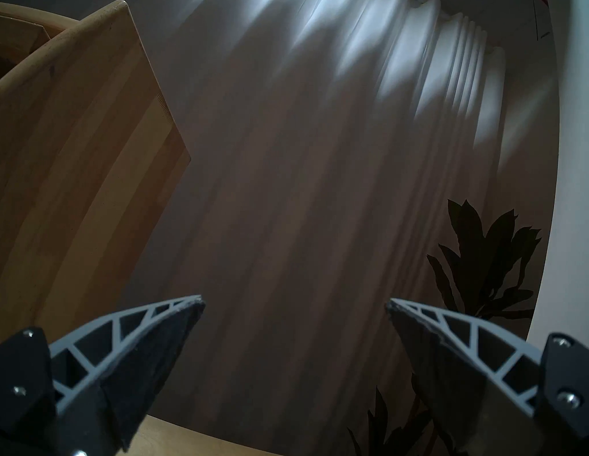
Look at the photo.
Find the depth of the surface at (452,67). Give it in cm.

Its depth is about 134.6 cm.

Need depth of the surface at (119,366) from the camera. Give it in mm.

The surface at (119,366) sits about 61 mm away.

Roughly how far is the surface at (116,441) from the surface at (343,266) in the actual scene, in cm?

I'd say 103.5 cm.

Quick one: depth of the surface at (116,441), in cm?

Its depth is about 6.2 cm.

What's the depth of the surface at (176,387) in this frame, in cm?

The camera is 86.8 cm from the surface at (176,387).

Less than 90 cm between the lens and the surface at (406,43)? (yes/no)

No.

